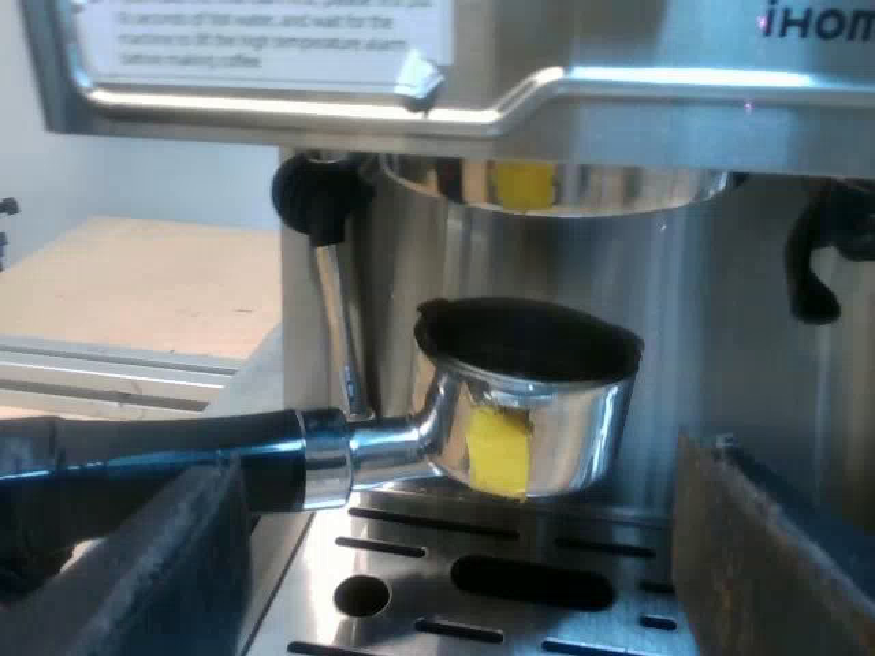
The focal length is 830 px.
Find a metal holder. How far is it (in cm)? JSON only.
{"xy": [527, 410], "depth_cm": 21.1}
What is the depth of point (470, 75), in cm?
14.8
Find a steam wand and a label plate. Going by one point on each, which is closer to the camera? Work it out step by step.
Steam wand: at (335, 313), depth ≈ 29.7 cm
Label plate: at (260, 34), depth ≈ 15.0 cm
Depths: 15.0 < 29.7
Closer to the camera: label plate
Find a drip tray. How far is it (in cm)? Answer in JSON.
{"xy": [547, 602], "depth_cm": 28.5}
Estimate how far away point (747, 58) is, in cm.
14.2
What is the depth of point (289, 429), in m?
0.217
